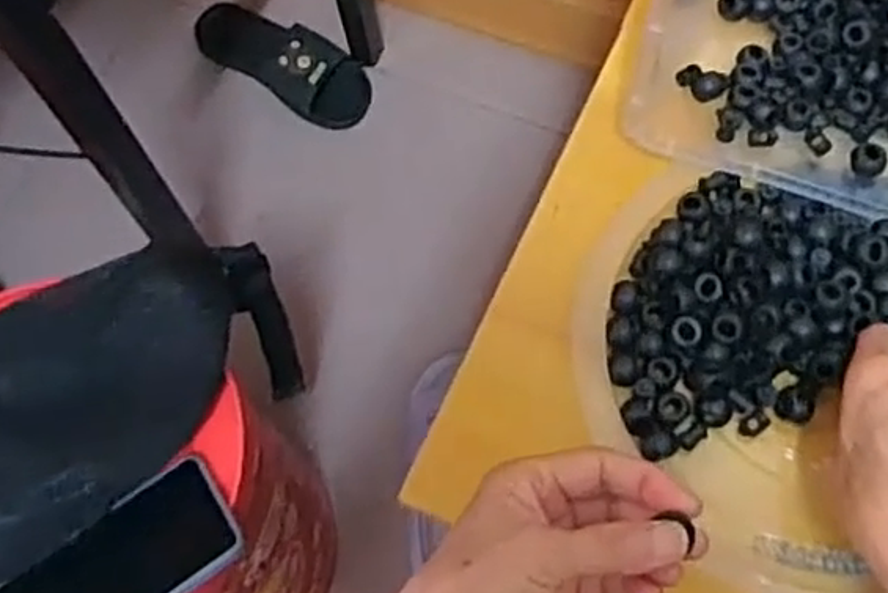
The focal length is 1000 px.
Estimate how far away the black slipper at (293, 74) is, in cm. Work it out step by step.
Opposite edges: (201, 13), (367, 114)
Physical size across the line of sight ≈ 22.9 cm
Size in the image = sqrt((367 - 201)^2 + (114 - 13)^2) = 194 px
Distance from the camera = focal length * physical size / size in the image = 1000 * 22.9 / 194 = 118.0 cm
